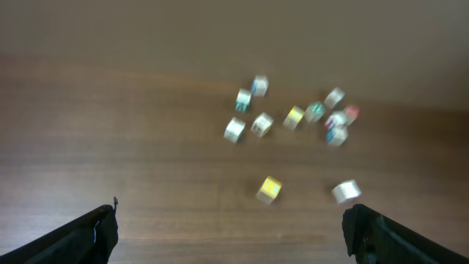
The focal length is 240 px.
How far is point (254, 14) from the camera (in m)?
0.471
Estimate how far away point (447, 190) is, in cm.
55.3
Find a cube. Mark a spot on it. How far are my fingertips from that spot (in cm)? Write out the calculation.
Where the fingertips would meet: at (232, 217), depth ≈ 9.5 cm
Cube: at (269, 190), depth ≈ 41.9 cm
Forward = object depth - fingertip depth = 41.9 - 9.5 = 32.4 cm
Right of the fingertips ≈ 6.2 cm
Down from the fingertips ≈ 6.7 cm
Straight-line distance = √(forward² + right² + down²) = √(32.4² + 6.2² + 6.7²) = 33.7 cm
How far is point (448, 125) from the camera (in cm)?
71.5
